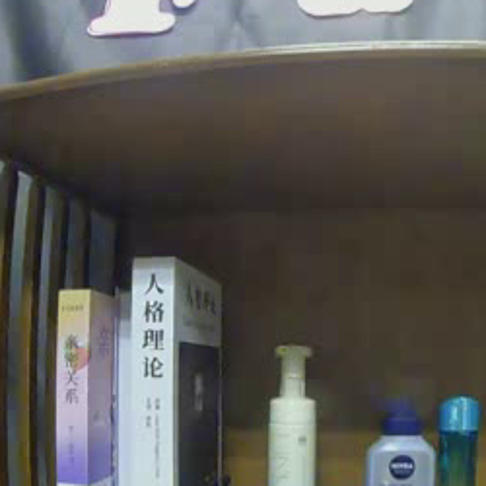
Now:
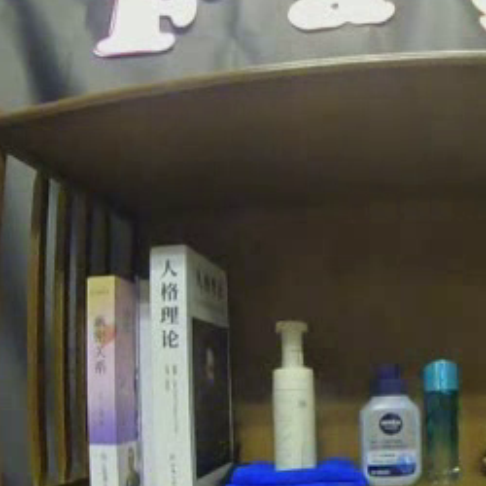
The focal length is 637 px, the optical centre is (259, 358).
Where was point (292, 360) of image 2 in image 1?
[292, 390]
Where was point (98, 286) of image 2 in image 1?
[71, 301]
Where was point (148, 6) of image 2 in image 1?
out of view
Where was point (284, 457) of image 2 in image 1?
out of view
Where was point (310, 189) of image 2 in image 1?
[319, 191]
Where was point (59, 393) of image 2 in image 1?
[24, 417]
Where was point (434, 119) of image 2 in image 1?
[473, 120]
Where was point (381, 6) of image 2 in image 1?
out of view
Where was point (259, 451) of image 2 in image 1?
out of view
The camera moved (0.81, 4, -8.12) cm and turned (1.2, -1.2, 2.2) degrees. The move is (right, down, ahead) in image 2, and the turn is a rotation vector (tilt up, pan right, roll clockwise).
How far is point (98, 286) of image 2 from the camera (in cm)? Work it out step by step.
Match in image 1: (71, 301)
Lens distortion: too large to triangulate
Depth by eye ≈ 57.5 cm
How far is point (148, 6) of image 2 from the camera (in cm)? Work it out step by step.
Match in image 1: out of view, so can't triangulate
Depth by eye ≈ 126.7 cm
